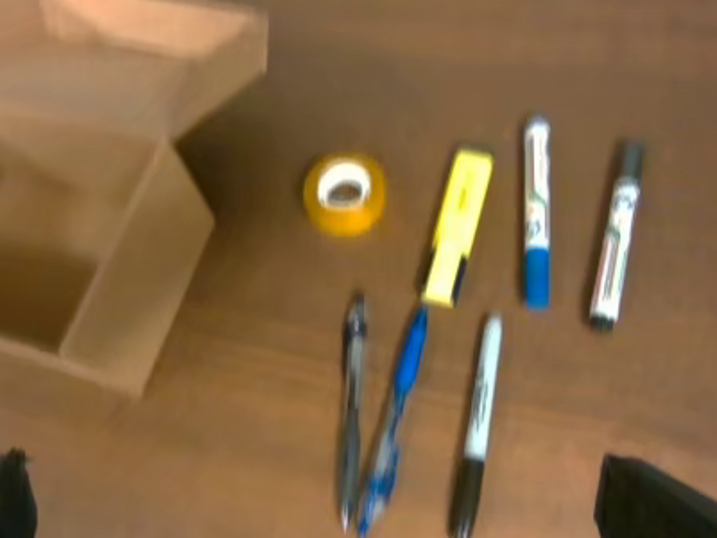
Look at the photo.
Of pixel x=662, y=537 and pixel x=38, y=275, which lies nearer to the camera? Answer: pixel x=662, y=537
Of pixel x=633, y=225 and pixel x=406, y=61, which lies nearer to the camera? Answer: pixel x=633, y=225
Of pixel x=180, y=45 and pixel x=146, y=526, which lies nearer to the camera? Answer: pixel x=146, y=526
